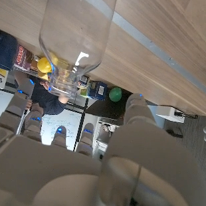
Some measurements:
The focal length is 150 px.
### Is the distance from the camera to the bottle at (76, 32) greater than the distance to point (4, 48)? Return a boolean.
False

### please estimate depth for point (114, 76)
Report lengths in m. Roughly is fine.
Roughly 0.51 m.

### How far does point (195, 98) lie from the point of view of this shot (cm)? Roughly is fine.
Roughly 52 cm.

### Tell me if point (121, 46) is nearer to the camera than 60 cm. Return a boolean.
True

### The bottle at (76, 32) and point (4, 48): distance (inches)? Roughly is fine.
Roughly 19 in.

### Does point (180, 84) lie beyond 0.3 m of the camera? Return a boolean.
True

